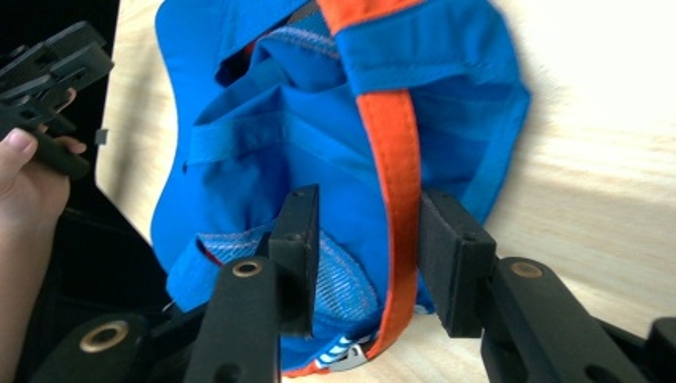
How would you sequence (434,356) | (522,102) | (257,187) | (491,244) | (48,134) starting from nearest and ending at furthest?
(491,244) < (522,102) < (434,356) < (257,187) < (48,134)

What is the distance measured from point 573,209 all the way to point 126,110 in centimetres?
44.2

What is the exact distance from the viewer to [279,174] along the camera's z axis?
178 mm

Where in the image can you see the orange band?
(394, 160)

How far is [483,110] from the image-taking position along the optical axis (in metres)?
0.09

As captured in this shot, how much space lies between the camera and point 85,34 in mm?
316

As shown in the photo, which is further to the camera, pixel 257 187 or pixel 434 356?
pixel 257 187

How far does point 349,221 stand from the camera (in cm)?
14.4

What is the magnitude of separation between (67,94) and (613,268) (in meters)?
0.38

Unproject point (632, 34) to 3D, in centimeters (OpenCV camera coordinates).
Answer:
(7.8, -4.1, 9.1)

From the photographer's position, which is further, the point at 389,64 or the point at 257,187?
the point at 257,187

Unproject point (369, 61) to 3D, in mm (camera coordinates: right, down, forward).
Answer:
(10, -42, 113)

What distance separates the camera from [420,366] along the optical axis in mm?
130

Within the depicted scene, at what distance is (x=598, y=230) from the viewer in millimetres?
93

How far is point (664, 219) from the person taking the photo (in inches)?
3.34

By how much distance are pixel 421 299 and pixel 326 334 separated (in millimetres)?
42

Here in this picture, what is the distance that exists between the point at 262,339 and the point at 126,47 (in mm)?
479

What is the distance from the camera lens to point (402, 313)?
106mm
